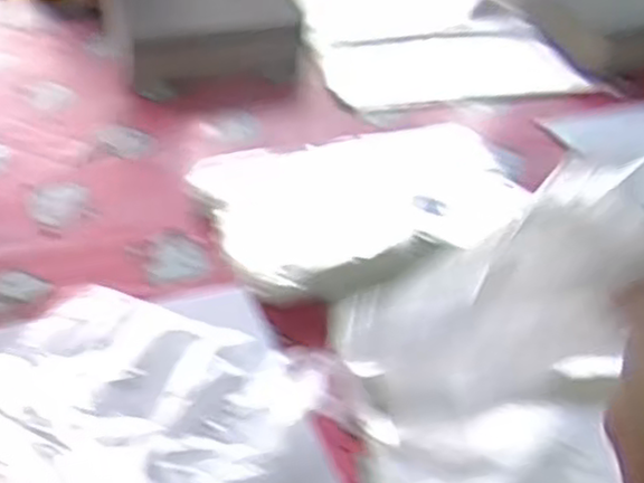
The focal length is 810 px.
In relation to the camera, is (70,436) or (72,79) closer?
(70,436)

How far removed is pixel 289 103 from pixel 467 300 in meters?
0.70

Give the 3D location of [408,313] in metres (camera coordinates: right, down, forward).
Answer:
(0.048, 0.043, 0.492)

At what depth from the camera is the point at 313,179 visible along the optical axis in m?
0.93

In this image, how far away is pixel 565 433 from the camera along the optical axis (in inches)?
27.06

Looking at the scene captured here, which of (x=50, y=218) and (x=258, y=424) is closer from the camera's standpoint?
(x=258, y=424)

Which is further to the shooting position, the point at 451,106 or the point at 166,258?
the point at 451,106

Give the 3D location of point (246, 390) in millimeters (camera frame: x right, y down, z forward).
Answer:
(-58, 115, 617)

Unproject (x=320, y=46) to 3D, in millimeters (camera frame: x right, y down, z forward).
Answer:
(-10, -276, 1216)

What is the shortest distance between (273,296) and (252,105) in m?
0.45

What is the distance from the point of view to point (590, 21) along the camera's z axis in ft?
4.21

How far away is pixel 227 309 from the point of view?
2.293ft

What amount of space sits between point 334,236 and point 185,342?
24.3cm

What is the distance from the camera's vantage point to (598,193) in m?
0.47

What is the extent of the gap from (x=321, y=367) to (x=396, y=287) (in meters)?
0.14

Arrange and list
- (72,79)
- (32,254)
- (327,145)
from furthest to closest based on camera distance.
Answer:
(72,79) > (327,145) > (32,254)

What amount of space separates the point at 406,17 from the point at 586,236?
3.180 feet

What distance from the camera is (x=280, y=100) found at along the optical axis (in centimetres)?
112.8

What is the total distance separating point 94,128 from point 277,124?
23.8 centimetres

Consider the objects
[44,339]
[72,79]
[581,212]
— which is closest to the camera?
[581,212]

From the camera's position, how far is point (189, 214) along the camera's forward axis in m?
0.88

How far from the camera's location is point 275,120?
3.571ft

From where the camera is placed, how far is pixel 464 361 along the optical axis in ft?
1.77
